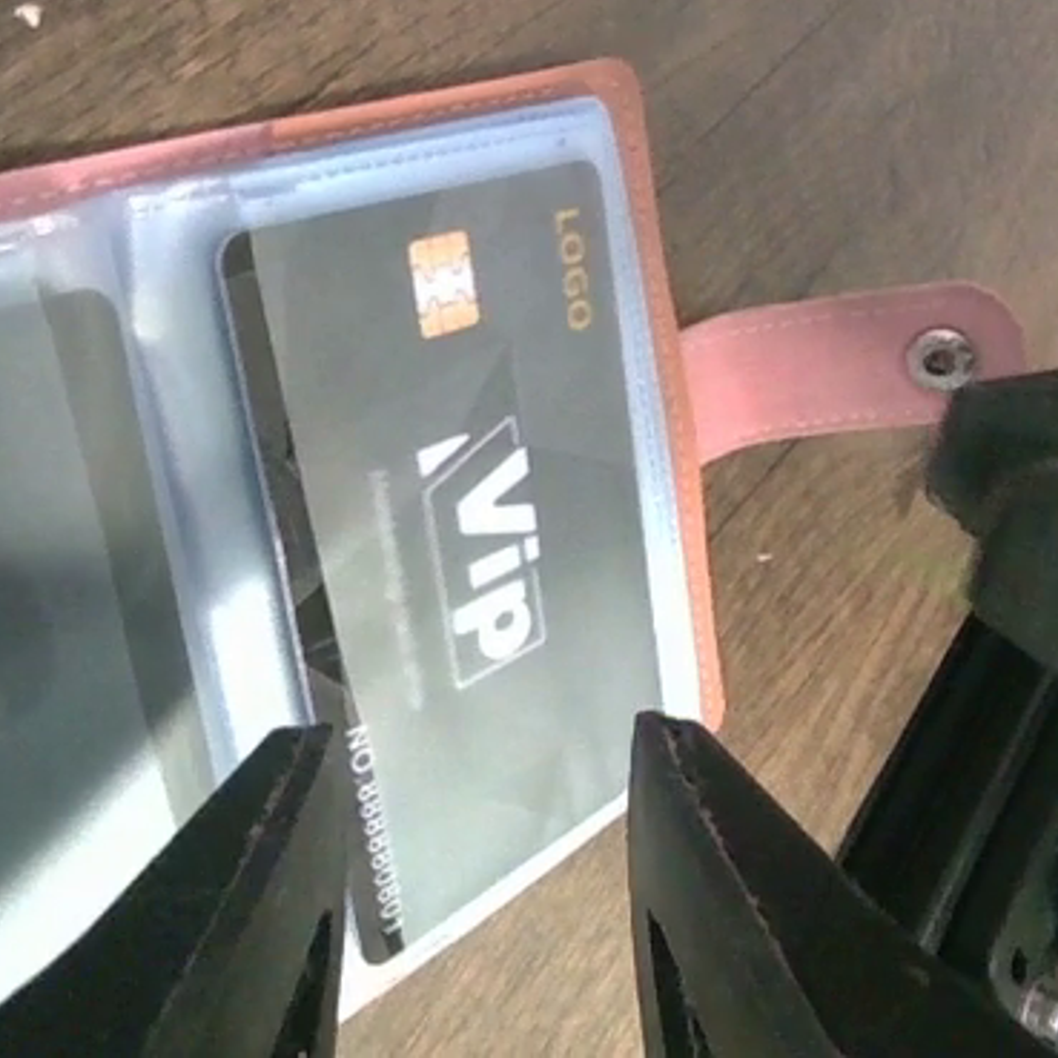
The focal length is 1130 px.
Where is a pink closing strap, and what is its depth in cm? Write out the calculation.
Location: (818, 368)
Endpoints: (843, 295), (866, 428)
Size in the image = sqrt((866 - 843)**2 + (428 - 295)**2) = 135 px
Actual size ~ 2.0 cm
Distance from the camera = focal length * actual size / size in the image = 1130 * 2.0 / 135 = 16.7 cm
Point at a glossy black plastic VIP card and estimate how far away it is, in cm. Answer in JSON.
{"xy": [428, 339], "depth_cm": 12.7}
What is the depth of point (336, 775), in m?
0.087
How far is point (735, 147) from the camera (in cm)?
17.6
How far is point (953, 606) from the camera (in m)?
0.243
